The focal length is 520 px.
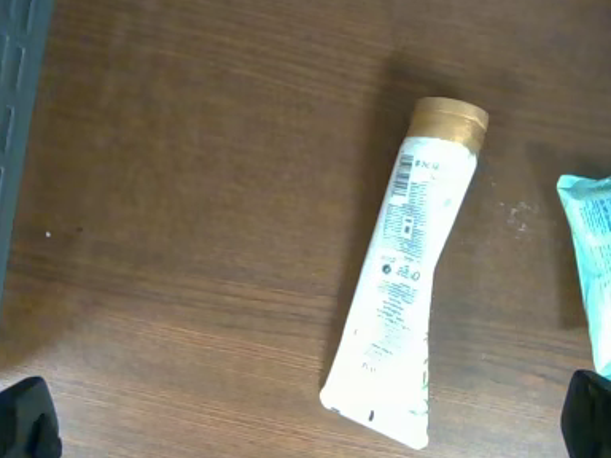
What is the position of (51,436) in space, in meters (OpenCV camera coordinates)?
(-0.049, 0.040, 0.099)

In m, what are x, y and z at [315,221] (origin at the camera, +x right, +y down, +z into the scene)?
(0.007, -0.005, 0.356)

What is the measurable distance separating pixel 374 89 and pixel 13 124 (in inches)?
9.29

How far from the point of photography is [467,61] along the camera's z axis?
35.6 cm

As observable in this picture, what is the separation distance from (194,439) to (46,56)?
0.283m

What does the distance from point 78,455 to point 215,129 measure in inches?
9.56

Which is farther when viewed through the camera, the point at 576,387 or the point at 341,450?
the point at 341,450

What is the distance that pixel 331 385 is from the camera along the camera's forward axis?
13.59 inches

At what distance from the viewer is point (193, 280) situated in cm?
35.6

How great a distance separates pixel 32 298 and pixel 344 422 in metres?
0.230

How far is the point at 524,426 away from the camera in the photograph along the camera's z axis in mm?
358

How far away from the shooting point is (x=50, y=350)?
0.356 m

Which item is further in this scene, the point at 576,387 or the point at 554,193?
the point at 554,193

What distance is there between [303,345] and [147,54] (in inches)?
8.95

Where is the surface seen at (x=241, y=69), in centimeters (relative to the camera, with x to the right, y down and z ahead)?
(-4.4, -11.0, 35.5)

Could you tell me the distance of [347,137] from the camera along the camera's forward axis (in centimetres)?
35.6

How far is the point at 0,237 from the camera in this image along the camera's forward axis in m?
0.336

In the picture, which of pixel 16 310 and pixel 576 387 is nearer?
pixel 576 387

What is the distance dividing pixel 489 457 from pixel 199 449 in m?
0.201

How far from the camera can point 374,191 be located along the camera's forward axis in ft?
1.169

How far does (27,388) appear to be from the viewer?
9.2 cm
